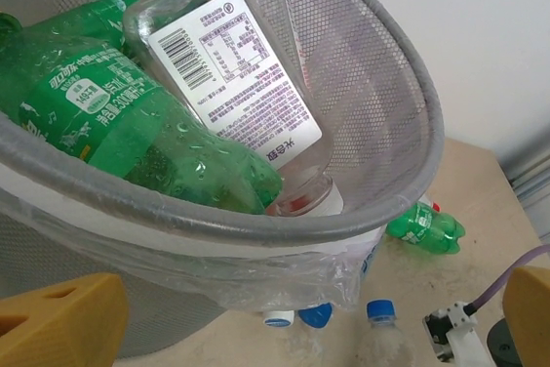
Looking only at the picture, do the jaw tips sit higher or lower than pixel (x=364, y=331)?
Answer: higher
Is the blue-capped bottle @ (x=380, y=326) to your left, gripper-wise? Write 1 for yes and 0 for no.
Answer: 0
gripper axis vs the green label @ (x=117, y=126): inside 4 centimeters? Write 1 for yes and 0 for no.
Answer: 0
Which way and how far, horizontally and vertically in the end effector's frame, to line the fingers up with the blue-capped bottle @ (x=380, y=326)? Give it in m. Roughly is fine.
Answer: right 0.08, then down 0.31
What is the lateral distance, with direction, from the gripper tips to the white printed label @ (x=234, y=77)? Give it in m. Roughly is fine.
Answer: left 0.04
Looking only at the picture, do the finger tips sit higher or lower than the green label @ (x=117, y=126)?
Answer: lower
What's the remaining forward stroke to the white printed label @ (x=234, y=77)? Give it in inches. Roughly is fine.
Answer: 5
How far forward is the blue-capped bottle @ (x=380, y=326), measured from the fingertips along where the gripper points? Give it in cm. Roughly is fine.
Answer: 24
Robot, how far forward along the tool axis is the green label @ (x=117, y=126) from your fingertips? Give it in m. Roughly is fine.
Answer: 0.06
